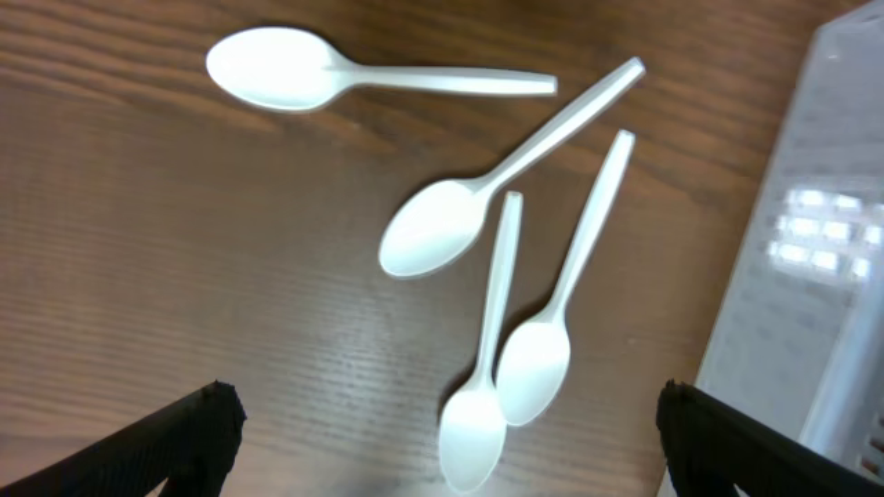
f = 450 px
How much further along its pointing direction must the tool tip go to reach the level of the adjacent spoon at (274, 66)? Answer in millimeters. 160 millimeters
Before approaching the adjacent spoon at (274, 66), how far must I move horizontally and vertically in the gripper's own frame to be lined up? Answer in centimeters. 8.2 centimeters left, then 5.7 centimeters up
